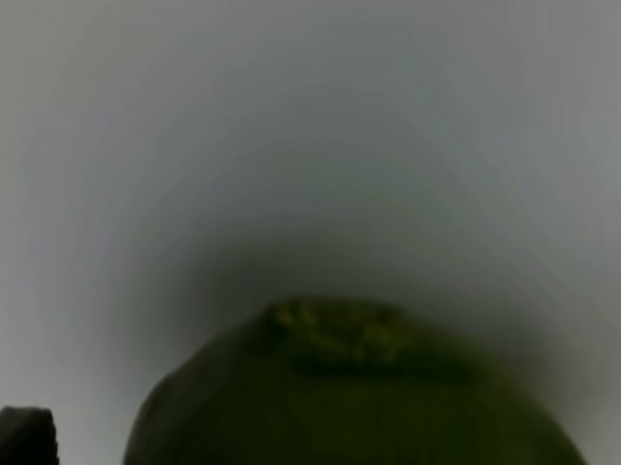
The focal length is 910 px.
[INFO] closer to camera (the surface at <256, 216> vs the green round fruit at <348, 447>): The green round fruit at <348, 447>.
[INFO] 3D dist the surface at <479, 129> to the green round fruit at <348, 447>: 63 mm.
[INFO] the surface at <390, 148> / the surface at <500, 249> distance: 24 mm.
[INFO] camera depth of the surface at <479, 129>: 146 mm.
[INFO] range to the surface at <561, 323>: 150 mm.
